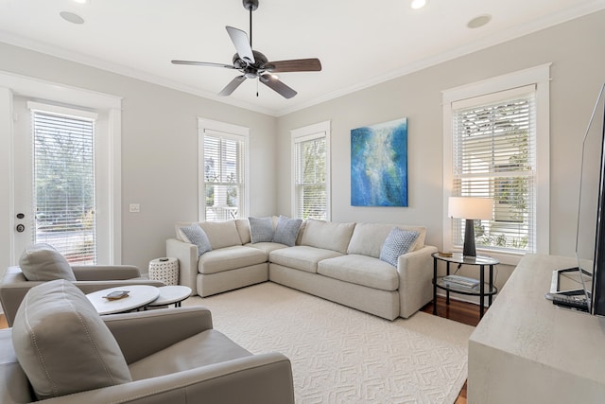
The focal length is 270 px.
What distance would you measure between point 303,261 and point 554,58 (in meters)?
3.33

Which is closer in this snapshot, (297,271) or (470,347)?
(470,347)

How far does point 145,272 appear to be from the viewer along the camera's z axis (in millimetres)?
3838

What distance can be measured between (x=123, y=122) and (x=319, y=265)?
3.19 metres

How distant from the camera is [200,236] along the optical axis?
373 centimetres

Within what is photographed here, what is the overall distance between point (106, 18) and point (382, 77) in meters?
3.23

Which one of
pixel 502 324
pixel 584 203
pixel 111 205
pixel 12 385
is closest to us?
pixel 12 385

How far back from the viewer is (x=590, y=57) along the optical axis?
246 cm

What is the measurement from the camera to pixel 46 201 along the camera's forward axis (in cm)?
321

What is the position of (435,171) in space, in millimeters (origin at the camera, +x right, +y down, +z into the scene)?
(1637, -373, 3375)

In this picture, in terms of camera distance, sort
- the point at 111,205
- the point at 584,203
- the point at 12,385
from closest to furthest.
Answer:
1. the point at 12,385
2. the point at 584,203
3. the point at 111,205

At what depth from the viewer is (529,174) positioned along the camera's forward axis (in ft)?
9.07

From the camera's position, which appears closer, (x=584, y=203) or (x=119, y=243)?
(x=584, y=203)

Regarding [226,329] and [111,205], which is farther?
[111,205]

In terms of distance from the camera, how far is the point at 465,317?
2.80m

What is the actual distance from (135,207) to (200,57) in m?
2.16

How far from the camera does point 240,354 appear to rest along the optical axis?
4.37ft

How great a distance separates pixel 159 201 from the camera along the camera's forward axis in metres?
3.98

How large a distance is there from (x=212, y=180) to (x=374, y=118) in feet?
9.16

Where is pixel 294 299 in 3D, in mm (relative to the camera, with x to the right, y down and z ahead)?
(-98, 1188, 3342)

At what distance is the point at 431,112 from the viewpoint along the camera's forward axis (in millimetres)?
3402

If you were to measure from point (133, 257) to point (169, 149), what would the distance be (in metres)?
1.62

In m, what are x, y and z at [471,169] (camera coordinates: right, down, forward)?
(1.93, -0.37, 3.13)
